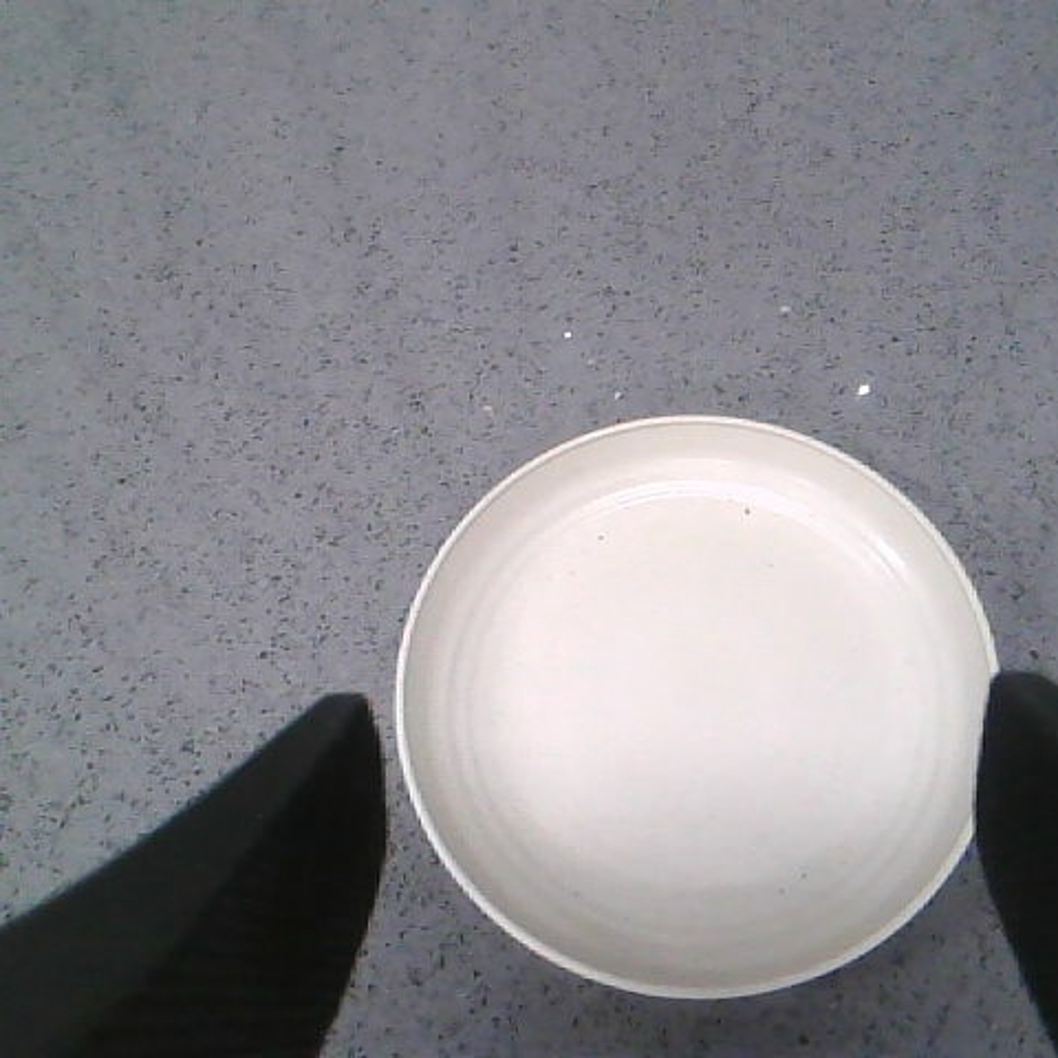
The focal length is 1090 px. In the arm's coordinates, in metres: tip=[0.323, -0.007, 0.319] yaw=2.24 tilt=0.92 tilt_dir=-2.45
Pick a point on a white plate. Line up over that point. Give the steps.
White plate: at (699, 662)
Where the gripper would land: (680, 989)
Error right in the image ≈ 0.008 m
Error up in the image ≈ 0.103 m
Image right, in the arm's axes = (cos(yaw), sin(yaw)) = (cos(2.24), sin(2.24)) = (-0.620, 0.784)
Image up, in the arm's axes = (-sin(yaw), cos(yaw)) = (-0.784, -0.620)
Move = error right * image right + error up * image up = 0.008 * (-0.620, 0.784) + 0.103 * (-0.784, -0.620) = (-0.086, -0.058) m
Goal = tip + move = (0.323, -0.007) + (-0.086, -0.058) = (0.237, -0.065) m
Length of the move = sqrt((-0.086)^2 + (-0.058)^2) = 0.104 m
Lined up before moving (within 0.02 m)? 0.104 >= 0.02, so no
